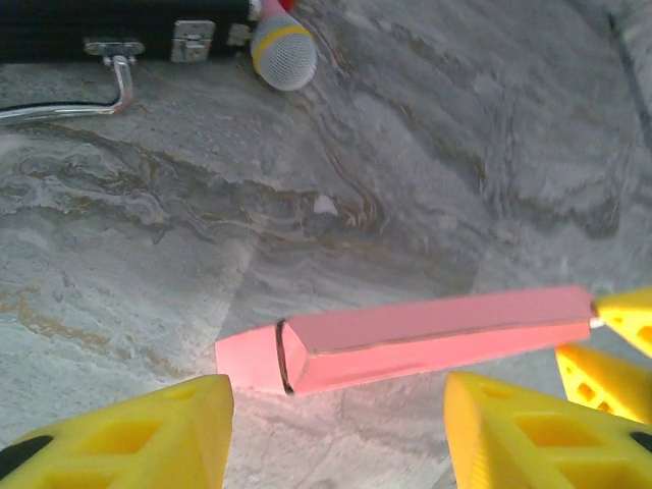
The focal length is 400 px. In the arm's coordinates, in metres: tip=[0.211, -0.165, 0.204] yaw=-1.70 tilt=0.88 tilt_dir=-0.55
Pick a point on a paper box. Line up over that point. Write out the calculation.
Paper box: at (428, 337)
Spot straight below the gripper: (203, 387)
Offset right in the picture ≈ 0.067 m
Offset up in the picture ≈ 0.021 m
Picture right, in the arm's axes = (cos(yaw), sin(yaw)) = (cos(-1.70), sin(-1.70)) = (-0.129, -0.992)
Picture up, in the arm's axes = (-sin(yaw), cos(yaw)) = (0.992, -0.129)
Move = offset right × picture right + offset up × picture up = 0.067 × (-0.129, -0.992) + 0.021 × (0.992, -0.129) = (0.012, -0.069) m
Target = tip + move = (0.211, -0.165) + (0.012, -0.069) = (0.223, -0.234) m
Length of the move = √(0.012² + (-0.069)²) = 0.070 m
Lined up already (within 0.02 m)? 0.070 ≥ 0.02, so no
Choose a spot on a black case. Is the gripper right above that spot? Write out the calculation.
Black case: at (103, 15)
Spot straight below the gripper: (203, 387)
Offset right in the picture ≈ -0.091 m
Offset up in the picture ≈ 0.209 m
Picture right, in the arm's axes = (cos(yaw), sin(yaw)) = (cos(-1.70), sin(-1.70)) = (-0.129, -0.992)
Picture up, in the arm's axes = (-sin(yaw), cos(yaw)) = (0.992, -0.129)
Move = offset right × picture right + offset up × picture up = -0.091 × (-0.129, -0.992) + 0.209 × (0.992, -0.129) = (0.219, 0.063) m
Target = tip + move = (0.211, -0.165) + (0.219, 0.063) = (0.430, -0.102) m
Length of the move = √(0.219² + 0.063²) = 0.228 m
Lined up (within 0.02 m)? 0.228 ≥ 0.02, so no
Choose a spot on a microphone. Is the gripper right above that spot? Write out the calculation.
Microphone: at (283, 57)
Spot straight below the gripper: (203, 387)
Offset right in the picture ≈ 0.026 m
Offset up in the picture ≈ 0.239 m
Picture right, in the arm's axes = (cos(yaw), sin(yaw)) = (cos(-1.70), sin(-1.70)) = (-0.129, -0.992)
Picture up, in the arm's axes = (-sin(yaw), cos(yaw)) = (0.992, -0.129)
Move = offset right × picture right + offset up × picture up = 0.026 × (-0.129, -0.992) + 0.239 × (0.992, -0.129) = (0.234, -0.057) m
Target = tip + move = (0.211, -0.165) + (0.234, -0.057) = (0.445, -0.222) m
Length of the move = √(0.234² + (-0.057)²) = 0.241 m
Lined up (within 0.02 m)? 0.241 ≥ 0.02, so no
